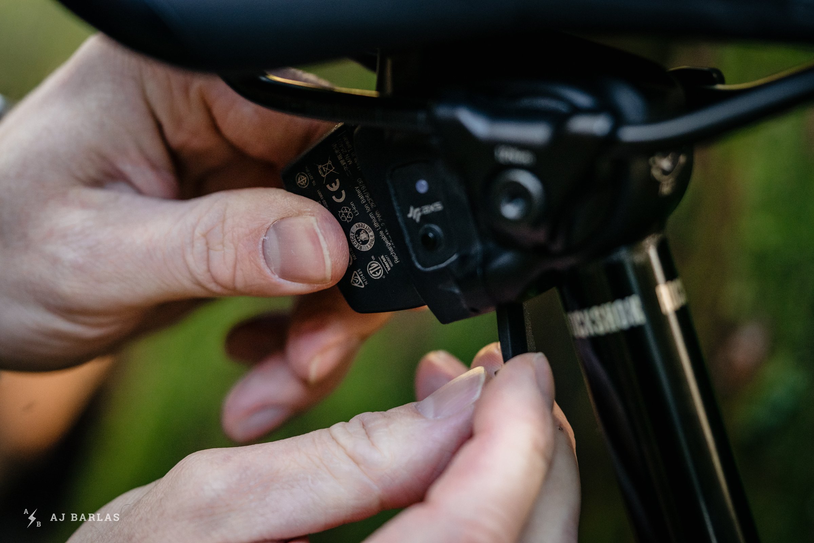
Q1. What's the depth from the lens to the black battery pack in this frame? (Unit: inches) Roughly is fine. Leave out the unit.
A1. 7

